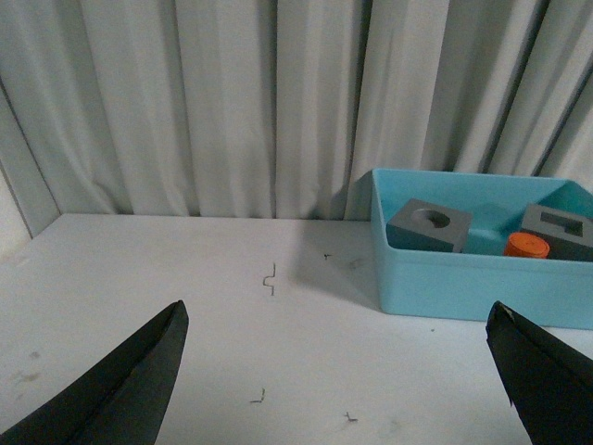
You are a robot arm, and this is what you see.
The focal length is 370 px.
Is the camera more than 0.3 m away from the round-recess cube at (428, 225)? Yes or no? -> Yes
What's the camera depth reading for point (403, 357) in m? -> Roughly 0.409 m
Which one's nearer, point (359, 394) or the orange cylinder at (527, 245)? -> Point (359, 394)
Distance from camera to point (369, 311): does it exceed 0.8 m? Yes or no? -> No
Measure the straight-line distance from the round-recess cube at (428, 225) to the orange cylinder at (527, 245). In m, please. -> Roughly 0.119 m
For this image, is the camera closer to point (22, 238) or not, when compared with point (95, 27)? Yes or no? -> No
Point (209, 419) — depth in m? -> Roughly 0.346 m
